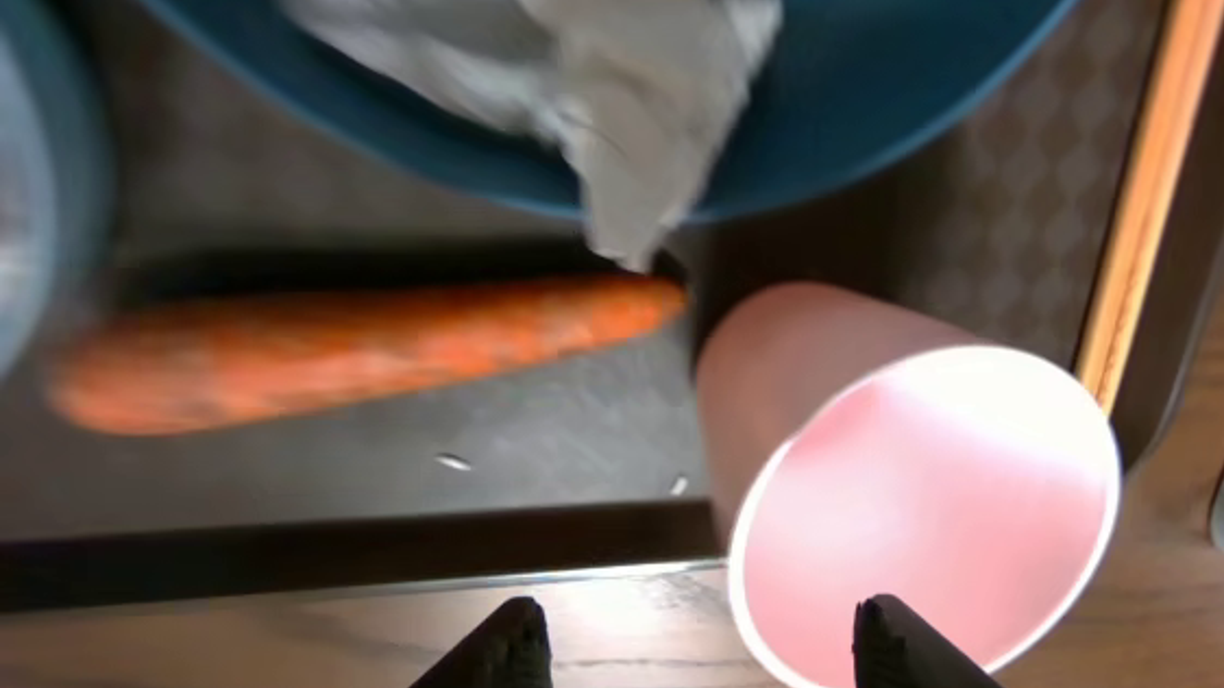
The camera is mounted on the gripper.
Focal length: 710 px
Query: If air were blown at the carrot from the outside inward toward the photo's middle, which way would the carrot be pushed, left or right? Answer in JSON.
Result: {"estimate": "right"}
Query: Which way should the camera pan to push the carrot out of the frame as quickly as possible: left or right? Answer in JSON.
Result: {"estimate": "right"}
